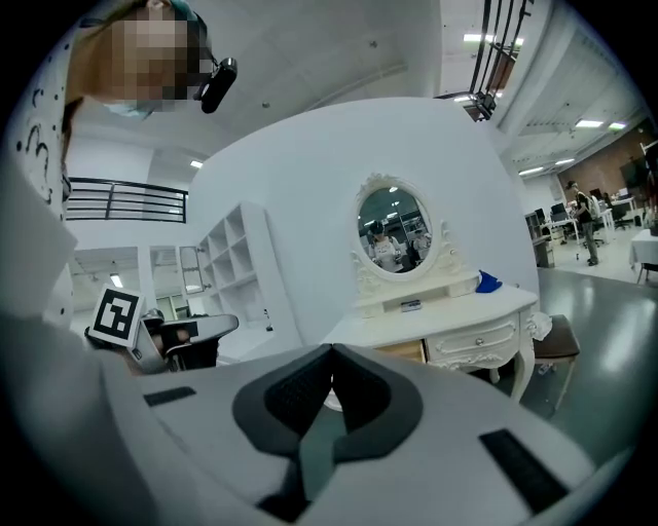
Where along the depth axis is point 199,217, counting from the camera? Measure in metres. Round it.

approx. 2.01 metres

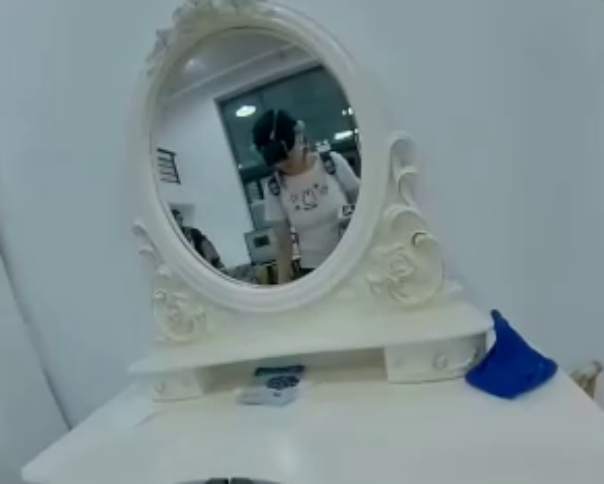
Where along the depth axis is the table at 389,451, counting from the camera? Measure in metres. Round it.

approx. 0.35 metres

